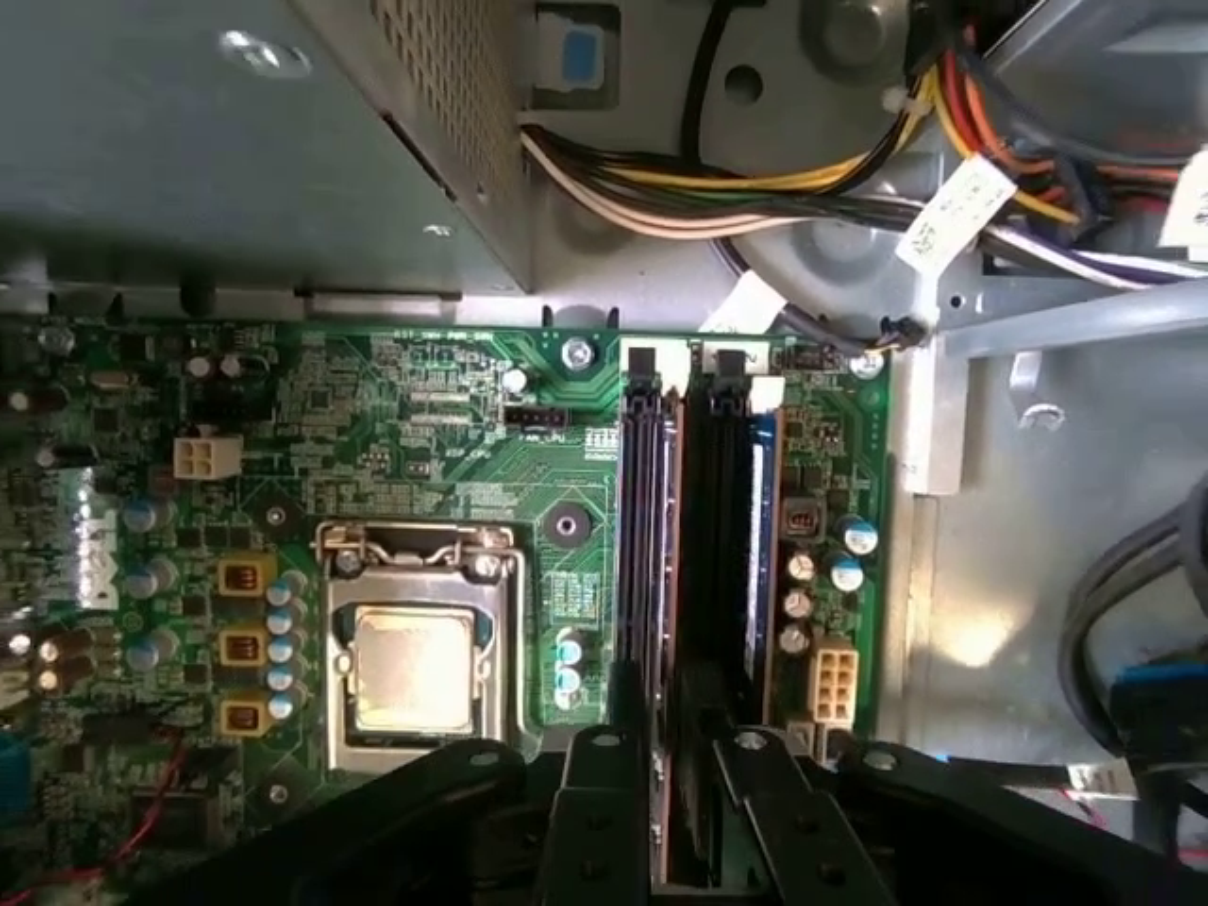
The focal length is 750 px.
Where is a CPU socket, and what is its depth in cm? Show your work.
Position in the image: (421, 595)
Edge pixels: (325, 647), (514, 647)
Apparent size = 514 - 325 = 189 px
Real size ≈ 4.8 cm
Distance from the camera = focal length · real size / apparent size = 750 · 4.8 / 189 = 19.0 cm
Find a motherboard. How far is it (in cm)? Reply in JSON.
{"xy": [308, 555], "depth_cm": 19.2}
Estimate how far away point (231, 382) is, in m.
0.188
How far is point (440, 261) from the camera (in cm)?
14.9
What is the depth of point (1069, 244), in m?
0.170
